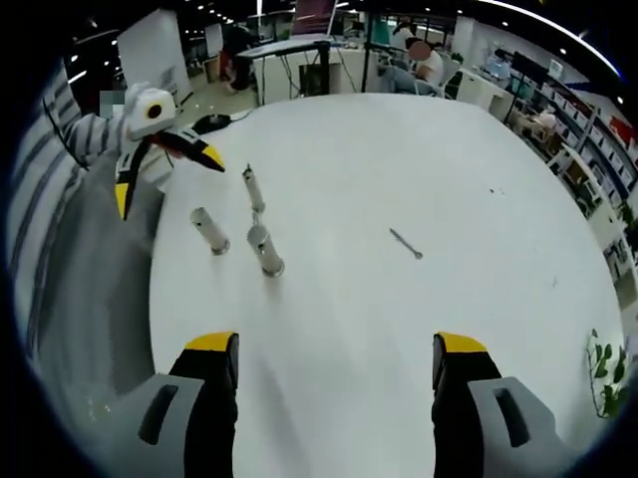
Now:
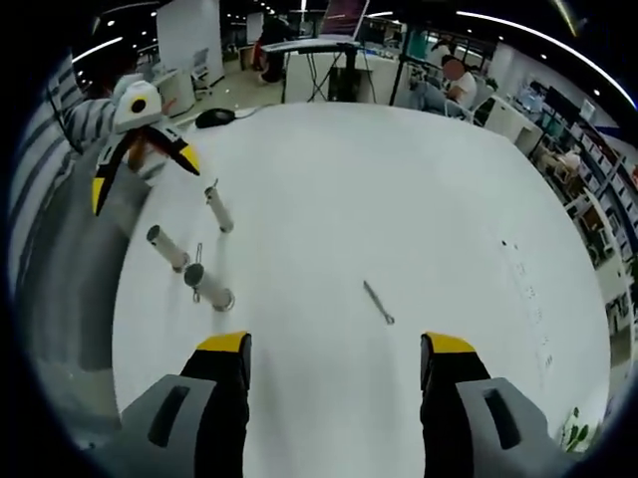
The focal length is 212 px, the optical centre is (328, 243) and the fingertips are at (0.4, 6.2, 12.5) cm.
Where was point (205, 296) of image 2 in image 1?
[262, 259]
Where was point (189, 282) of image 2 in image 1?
[254, 241]
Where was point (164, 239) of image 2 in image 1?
[208, 220]
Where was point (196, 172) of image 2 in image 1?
[221, 169]
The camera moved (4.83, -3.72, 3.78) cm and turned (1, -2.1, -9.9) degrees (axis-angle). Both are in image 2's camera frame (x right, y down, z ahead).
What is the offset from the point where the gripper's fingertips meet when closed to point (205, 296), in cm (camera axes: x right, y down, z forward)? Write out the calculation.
Match in image 1: (262, 259)
Lens distortion: too large to triangulate
Depth ≈ 14.7 cm
Right of the camera ≈ -10.0 cm
Down from the camera ≈ 4.3 cm
From the fingertips = (right, down, depth) - fingertips = (-10.0, 4.3, 14.7) - (0.4, 6.2, 12.5) = (-10.4, -1.9, 2.2) cm
Is that point where the fingertips would close? no
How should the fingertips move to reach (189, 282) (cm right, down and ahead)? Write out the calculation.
Match in image 1: (254, 241)
Lens distortion: too large to triangulate
Depth ≈ 13.1 cm
Right of the camera ≈ -10.3 cm
Down from the camera ≈ 2.9 cm
From the fingertips = (right, down, depth) - fingertips = (-10.3, 2.9, 13.1) - (0.4, 6.2, 12.5) = (-10.7, -3.3, 0.6) cm
Is that point where the fingertips would close? no
